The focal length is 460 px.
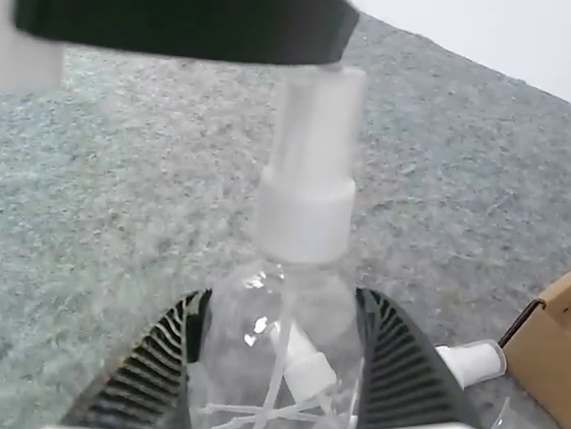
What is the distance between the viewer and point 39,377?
0.21m

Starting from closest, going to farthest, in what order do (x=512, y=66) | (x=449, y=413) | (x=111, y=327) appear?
(x=449, y=413)
(x=111, y=327)
(x=512, y=66)

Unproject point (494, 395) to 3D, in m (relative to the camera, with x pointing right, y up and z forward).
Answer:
(0.098, -0.085, 0.214)

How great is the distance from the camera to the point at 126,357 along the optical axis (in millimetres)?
95

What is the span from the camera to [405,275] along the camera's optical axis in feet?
0.86

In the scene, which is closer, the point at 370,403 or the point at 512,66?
the point at 370,403

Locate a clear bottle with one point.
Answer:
(278,380)

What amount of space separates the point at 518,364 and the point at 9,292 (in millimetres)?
254

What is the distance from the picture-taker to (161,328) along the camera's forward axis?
10.5 centimetres

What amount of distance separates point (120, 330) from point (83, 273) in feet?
0.14

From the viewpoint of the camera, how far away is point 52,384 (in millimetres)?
212

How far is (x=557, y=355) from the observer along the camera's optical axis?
0.641 feet

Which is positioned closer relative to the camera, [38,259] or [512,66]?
[38,259]

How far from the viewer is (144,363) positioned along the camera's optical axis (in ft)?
0.31

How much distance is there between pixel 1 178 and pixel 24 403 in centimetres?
14.9

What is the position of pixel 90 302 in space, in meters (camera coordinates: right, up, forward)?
(-0.098, -0.044, 0.236)

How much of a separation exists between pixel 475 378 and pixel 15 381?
0.21 meters

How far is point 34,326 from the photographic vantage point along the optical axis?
9.04 inches
